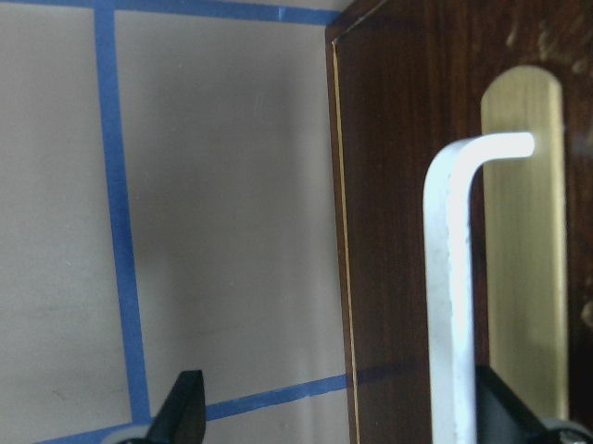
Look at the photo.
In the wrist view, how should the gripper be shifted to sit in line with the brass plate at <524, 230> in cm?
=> 5.8 cm right; 5.8 cm up
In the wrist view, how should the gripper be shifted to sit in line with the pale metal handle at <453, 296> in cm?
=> 3.3 cm right; 4.0 cm up
